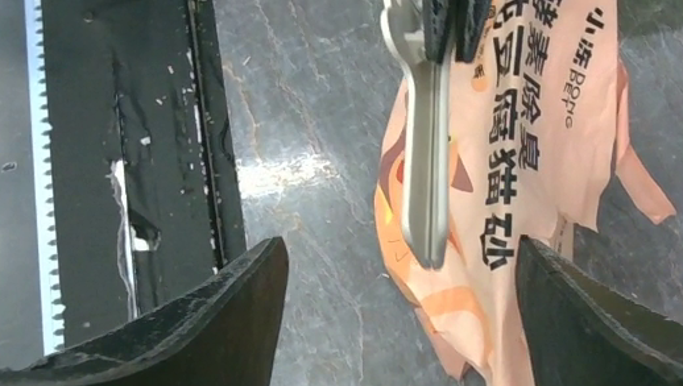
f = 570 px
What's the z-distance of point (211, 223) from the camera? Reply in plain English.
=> The camera is 44.4 cm from point (211, 223).
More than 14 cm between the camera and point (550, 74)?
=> yes
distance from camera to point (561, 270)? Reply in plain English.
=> Roughly 11.1 cm from the viewpoint.
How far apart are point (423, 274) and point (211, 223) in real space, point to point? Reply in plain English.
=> It comes to 18.8 cm.
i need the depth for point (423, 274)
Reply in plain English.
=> I'd estimate 32.7 cm.
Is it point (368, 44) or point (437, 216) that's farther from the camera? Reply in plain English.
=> It's point (368, 44).
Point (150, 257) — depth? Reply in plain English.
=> 44.0 cm from the camera.
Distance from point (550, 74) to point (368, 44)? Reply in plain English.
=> Around 20.4 cm, point to point.
